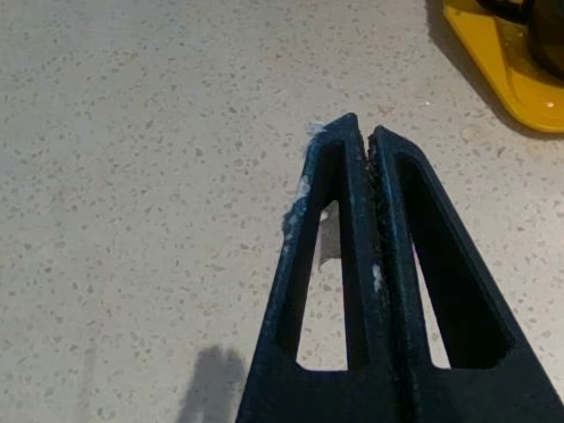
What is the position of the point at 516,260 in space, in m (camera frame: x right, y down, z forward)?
(0.115, 0.024, 0.359)

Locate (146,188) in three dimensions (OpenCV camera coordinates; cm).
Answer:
(-7.1, -1.3, 38.4)

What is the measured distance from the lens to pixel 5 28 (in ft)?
1.436

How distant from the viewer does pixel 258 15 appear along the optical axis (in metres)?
0.437

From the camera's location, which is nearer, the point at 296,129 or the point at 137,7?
the point at 296,129

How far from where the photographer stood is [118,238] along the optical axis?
1.220 feet

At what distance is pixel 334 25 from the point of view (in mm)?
432

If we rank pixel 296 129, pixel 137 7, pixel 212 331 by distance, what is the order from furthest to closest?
pixel 137 7, pixel 296 129, pixel 212 331

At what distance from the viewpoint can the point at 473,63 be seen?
41.5 cm

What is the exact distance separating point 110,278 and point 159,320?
0.034 meters

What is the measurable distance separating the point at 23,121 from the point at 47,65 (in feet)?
0.130

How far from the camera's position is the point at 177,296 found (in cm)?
35.7

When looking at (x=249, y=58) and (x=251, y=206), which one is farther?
(x=249, y=58)

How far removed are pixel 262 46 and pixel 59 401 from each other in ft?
0.727

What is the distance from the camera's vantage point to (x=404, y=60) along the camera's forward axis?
41.8 cm

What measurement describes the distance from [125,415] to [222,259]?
0.084 m

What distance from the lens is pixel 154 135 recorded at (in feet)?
1.308

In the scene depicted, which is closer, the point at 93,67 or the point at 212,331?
the point at 212,331

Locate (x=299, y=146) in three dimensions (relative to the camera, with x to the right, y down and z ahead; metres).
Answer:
(0.009, -0.036, 0.392)

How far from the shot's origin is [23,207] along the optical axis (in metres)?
0.382

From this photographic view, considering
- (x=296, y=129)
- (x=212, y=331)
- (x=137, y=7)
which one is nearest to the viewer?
(x=212, y=331)

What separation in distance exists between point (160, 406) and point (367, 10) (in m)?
0.255

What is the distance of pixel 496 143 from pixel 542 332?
0.104 m
